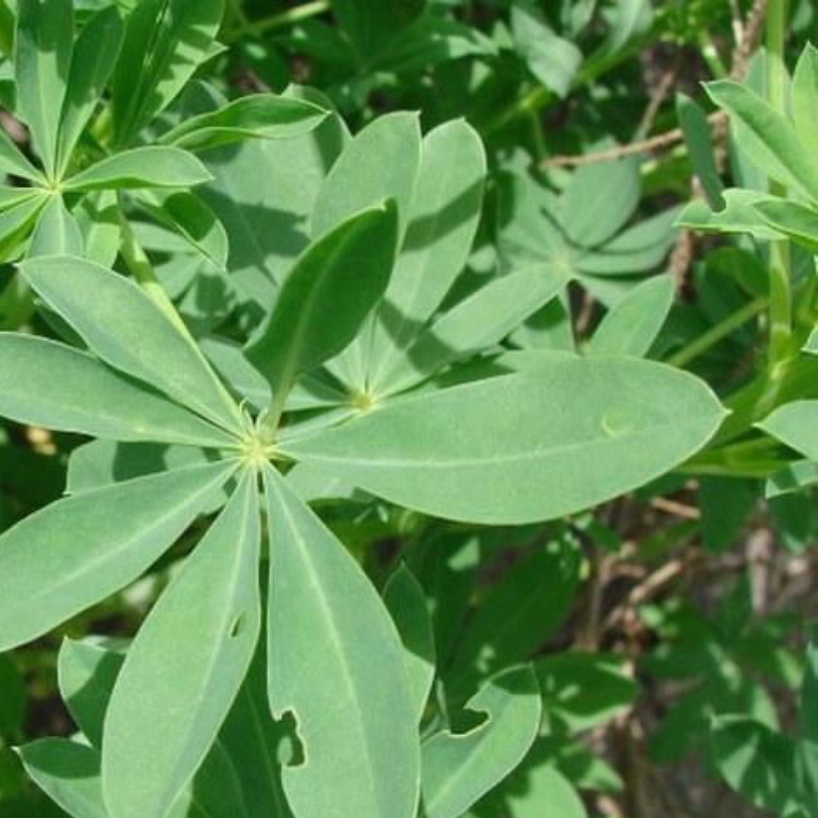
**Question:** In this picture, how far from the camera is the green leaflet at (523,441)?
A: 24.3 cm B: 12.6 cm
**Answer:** A: 24.3 cm

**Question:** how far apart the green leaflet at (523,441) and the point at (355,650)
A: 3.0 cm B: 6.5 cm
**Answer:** A: 3.0 cm

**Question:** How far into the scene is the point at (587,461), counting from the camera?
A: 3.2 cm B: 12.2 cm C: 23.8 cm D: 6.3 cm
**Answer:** C: 23.8 cm

